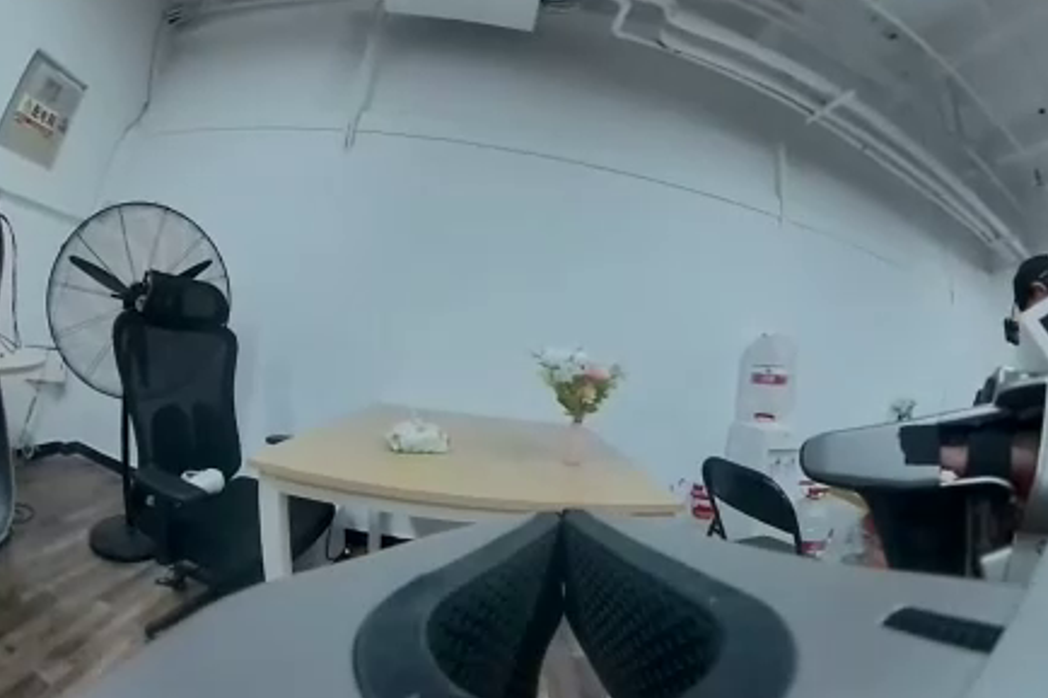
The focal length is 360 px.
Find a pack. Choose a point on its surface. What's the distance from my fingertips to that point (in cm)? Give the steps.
Where the fingertips would meet: pixel (587, 511), depth ≈ 11.0 cm
Pack: pixel (418, 435), depth ≈ 92.7 cm
Forward = object depth - fingertip depth = 92.7 - 11.0 = 81.7 cm
Right of the fingertips ≈ -39.4 cm
Down from the fingertips ≈ 19.5 cm
Distance = sqrt(forward^2 + right^2 + down^2) = sqrt(81.7^2 + (-39.4)^2 + 19.5^2) = 92.8 cm
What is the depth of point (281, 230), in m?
1.519
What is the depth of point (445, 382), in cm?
165.3
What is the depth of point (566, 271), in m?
1.789
